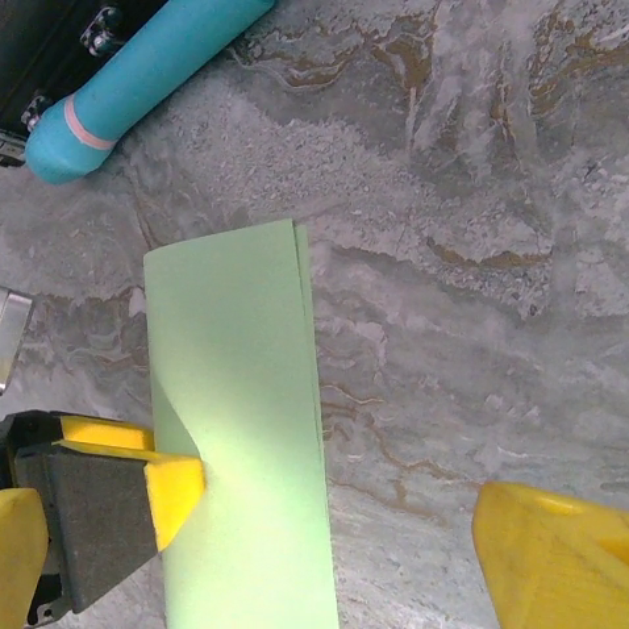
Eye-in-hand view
Would a 160 mm advance of the TCP along its approach vector fall short of the teal tube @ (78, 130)? True or false? true
Move the end effector until it points at the teal tube — how far in each direction, sideways and vertical? (in mm) Reply in plain English. 106 mm to the left and 42 mm up to line up with the teal tube.
How much lateral travel brings the tool tip in line with the paper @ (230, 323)? (in mm) Tell me briefly. Roughly 11 mm to the left for the paper.
Distance of the paper from the lens? (in mm) Answer in a sentence. I'd estimate 237 mm.
